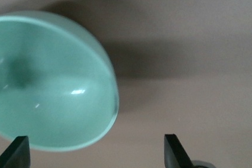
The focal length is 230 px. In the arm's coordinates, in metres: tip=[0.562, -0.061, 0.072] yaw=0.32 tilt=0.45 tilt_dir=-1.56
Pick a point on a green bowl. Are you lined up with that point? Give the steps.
Green bowl: pixel (35, 79)
Where the gripper would land: (107, 91)
Gap right in the picture ≈ -0.077 m
Gap up in the picture ≈ -0.005 m (as if seen from straight overhead; perspective puts the point's pixel above the landing spot)
Picture right, in the arm's axes = (cos(yaw), sin(yaw)) = (cos(0.32), sin(0.32)) = (0.949, 0.315)
Picture up, in the arm's axes = (-sin(yaw), cos(yaw)) = (-0.315, 0.949)
Move = gap right * picture right + gap up * picture up = -0.077 * (0.949, 0.315) + (-0.005) * (-0.315, 0.949) = (-0.071, -0.029) m
Target = tip + move = (0.562, -0.061) + (-0.071, -0.029) = (0.491, -0.090) m
Length of the move = sqrt((-0.071)^2 + (-0.029)^2) = 0.077 m
Lined up (within 0.02 m)? 0.077 >= 0.02, so no
